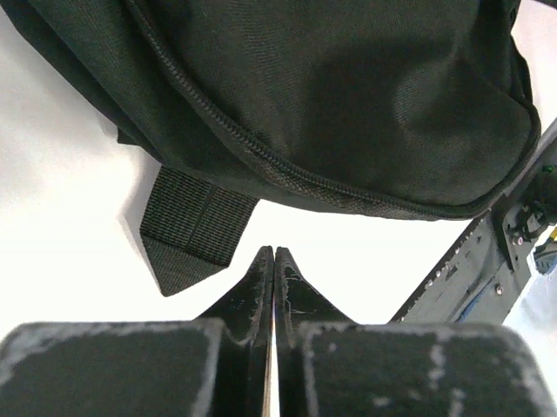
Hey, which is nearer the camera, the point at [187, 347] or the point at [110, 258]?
The point at [187, 347].
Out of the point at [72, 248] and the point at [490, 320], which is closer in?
The point at [72, 248].
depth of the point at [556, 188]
38.3 cm.
